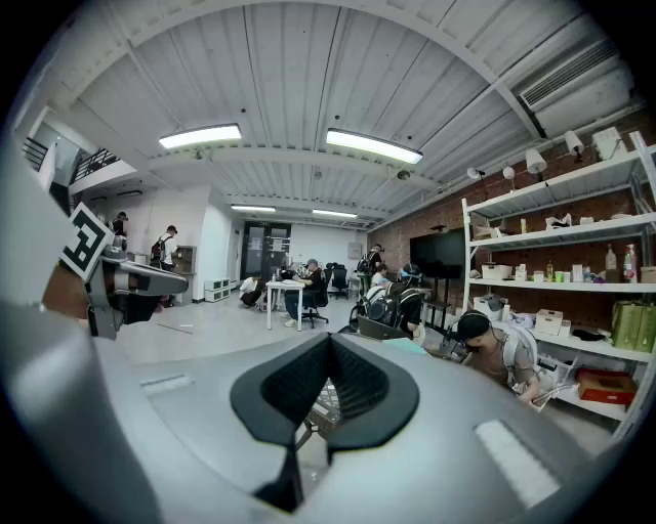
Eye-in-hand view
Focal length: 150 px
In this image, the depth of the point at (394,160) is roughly 2.24 m.
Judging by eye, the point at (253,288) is 3.29 m from the camera.
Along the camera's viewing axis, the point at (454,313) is 2.11 m out.
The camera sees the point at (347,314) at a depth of 3.48 m.
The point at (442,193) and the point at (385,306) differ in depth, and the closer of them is the point at (385,306).
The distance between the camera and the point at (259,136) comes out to 1.81 m.
